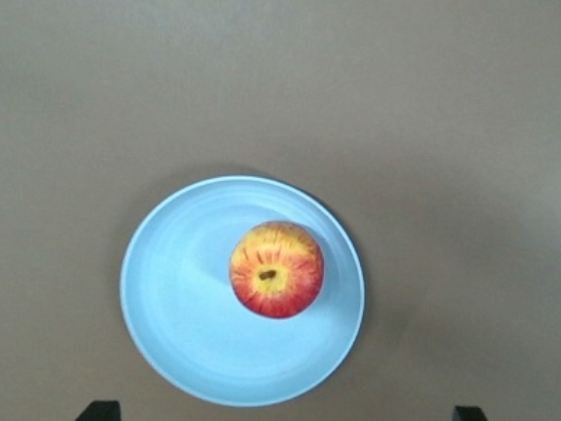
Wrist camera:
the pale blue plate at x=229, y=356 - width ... 20.0 cm
